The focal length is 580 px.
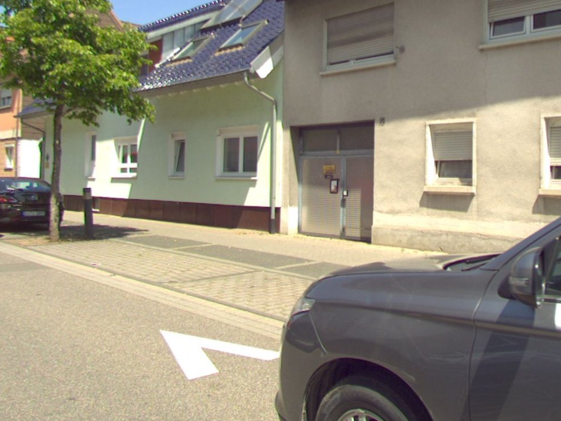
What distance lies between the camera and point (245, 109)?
53.2ft

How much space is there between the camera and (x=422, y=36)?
37.9 feet

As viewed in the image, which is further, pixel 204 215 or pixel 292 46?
pixel 204 215

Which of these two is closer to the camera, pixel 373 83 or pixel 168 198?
pixel 373 83

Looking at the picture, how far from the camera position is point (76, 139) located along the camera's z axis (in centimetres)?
2513

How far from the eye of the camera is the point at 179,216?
18.9m

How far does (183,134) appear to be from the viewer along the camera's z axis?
1892 cm

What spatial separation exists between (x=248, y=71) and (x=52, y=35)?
4.26 meters

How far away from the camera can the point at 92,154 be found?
80.7ft

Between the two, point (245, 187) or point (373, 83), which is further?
point (245, 187)

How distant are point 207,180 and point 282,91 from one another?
13.2 ft

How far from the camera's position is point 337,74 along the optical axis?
13.5 meters

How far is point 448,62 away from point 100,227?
1193cm

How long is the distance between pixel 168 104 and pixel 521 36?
490 inches

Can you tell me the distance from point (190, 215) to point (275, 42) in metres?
6.14

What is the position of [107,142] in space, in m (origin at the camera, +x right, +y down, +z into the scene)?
(-6.35, -2.53, 22.86)

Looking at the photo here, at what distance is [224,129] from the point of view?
17.1m

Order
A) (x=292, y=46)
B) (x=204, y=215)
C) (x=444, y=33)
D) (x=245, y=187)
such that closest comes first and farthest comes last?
(x=444, y=33), (x=292, y=46), (x=245, y=187), (x=204, y=215)

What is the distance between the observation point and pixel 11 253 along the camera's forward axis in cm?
1264

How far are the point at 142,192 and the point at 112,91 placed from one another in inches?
297

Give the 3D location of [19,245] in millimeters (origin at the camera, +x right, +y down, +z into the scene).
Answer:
(-5802, 717, 14343)

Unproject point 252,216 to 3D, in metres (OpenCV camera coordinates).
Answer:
(-0.73, 0.13, 16.07)

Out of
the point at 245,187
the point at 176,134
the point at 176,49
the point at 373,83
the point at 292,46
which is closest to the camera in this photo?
the point at 373,83
